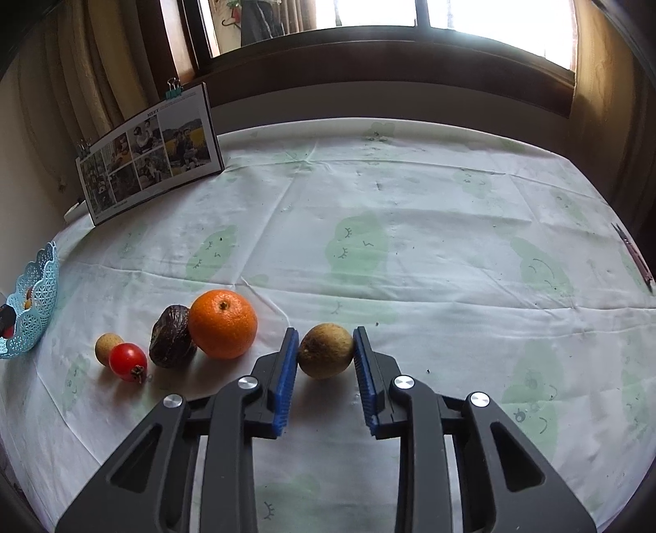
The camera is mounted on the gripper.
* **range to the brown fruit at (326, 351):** 4.2 in
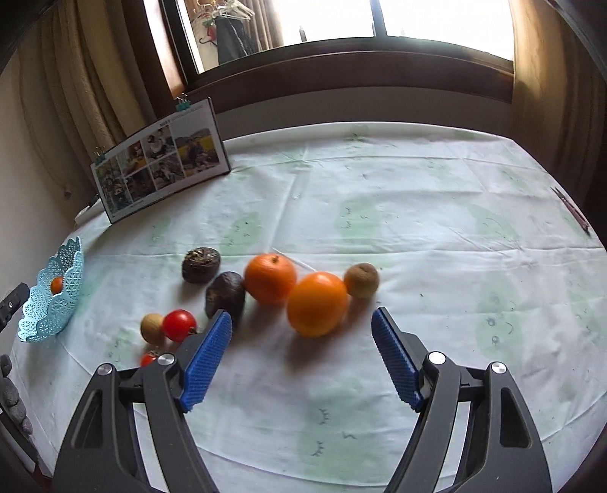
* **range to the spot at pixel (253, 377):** 5.5 in
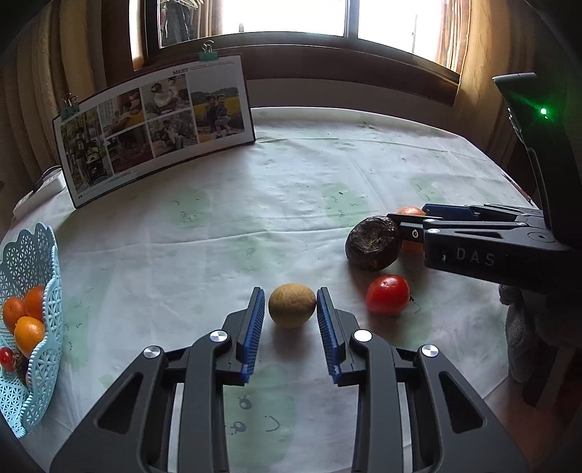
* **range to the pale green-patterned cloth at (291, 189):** 8.9 in
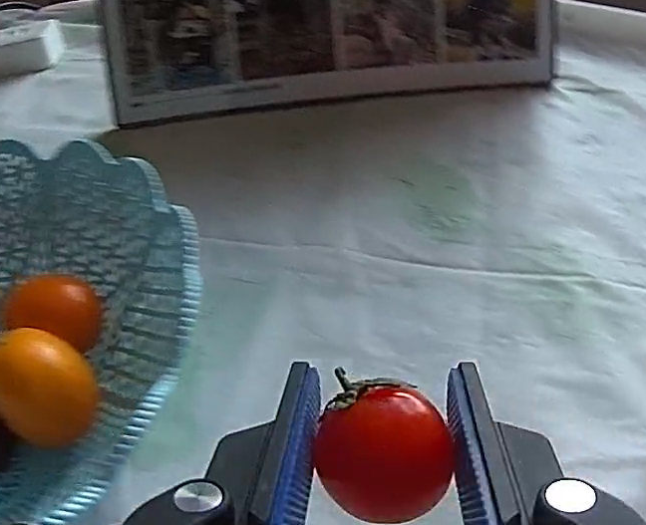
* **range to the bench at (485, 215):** 11.5 in
